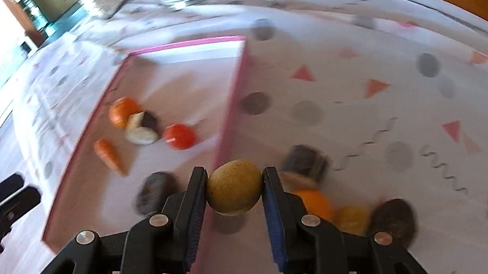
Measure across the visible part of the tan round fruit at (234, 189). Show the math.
True size ≈ 2.6 cm
Opposite edges: (233, 160), (236, 215)
Size in the image = √((236 − 233)² + (215 − 160)²) = 55 px
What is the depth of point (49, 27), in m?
3.091
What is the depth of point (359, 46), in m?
0.265
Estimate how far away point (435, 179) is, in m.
0.162
